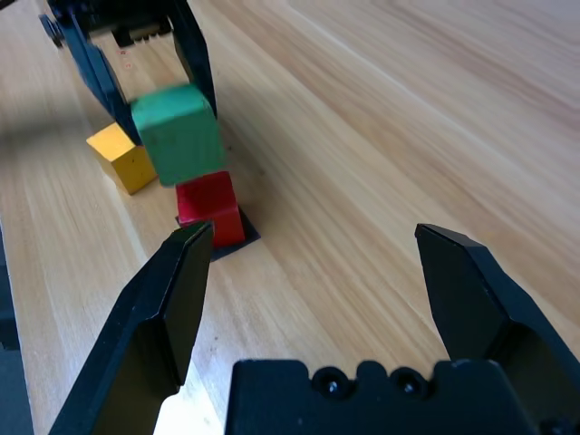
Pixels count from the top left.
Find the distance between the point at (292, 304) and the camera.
241 millimetres
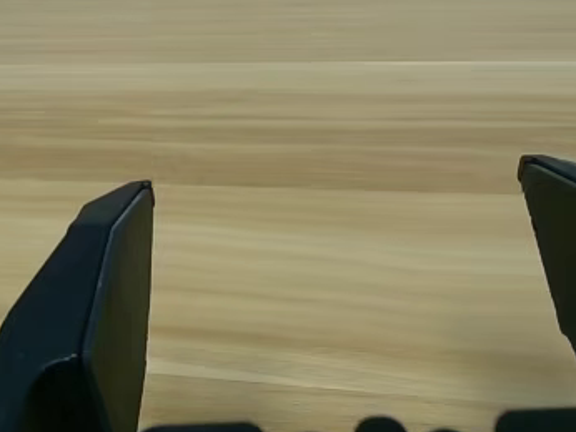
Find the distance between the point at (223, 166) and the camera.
232 millimetres
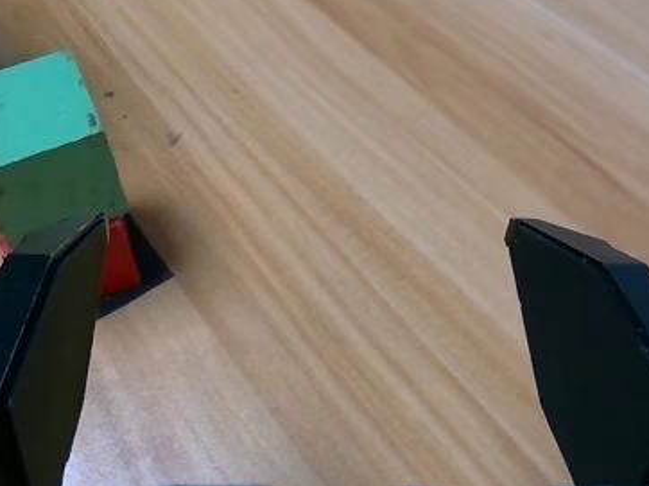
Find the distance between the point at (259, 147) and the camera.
298 millimetres
